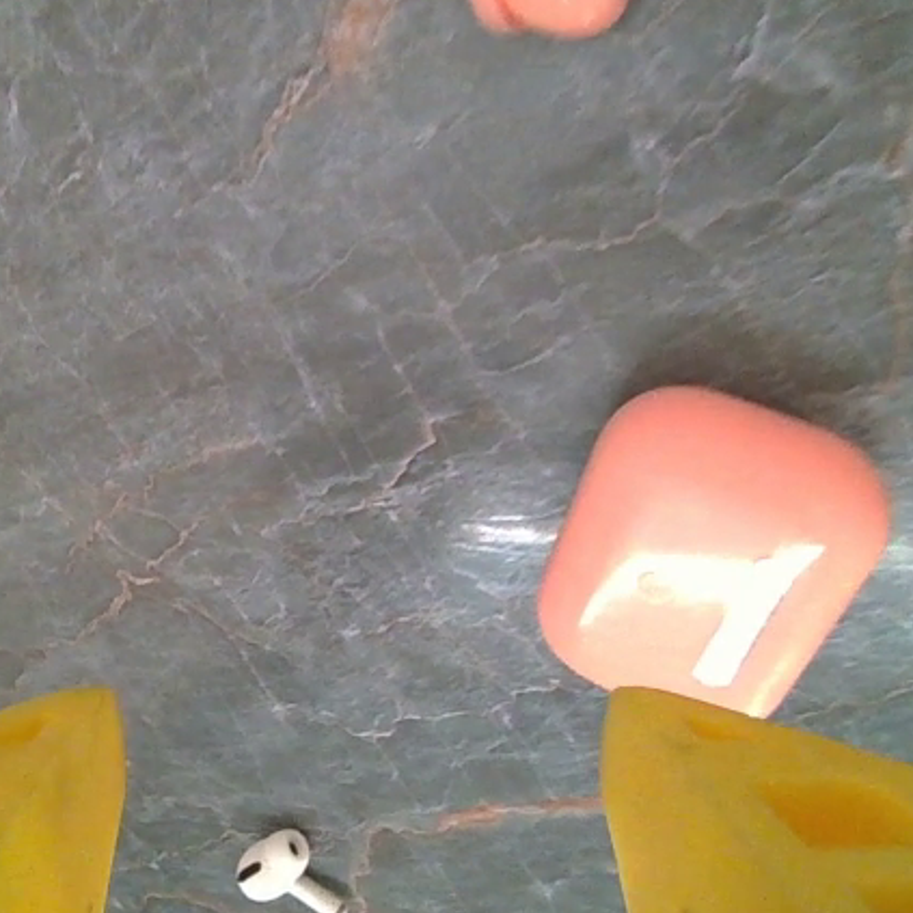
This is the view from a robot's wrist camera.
If this photo were printed mirror-reversed across a two-page spread, which page would the white earbud near (273,868) be on, right or left?
right
If the hand sits mid-frame, which side of it, right or left, has more room to spare because of the white earbud near (273,868)?
right
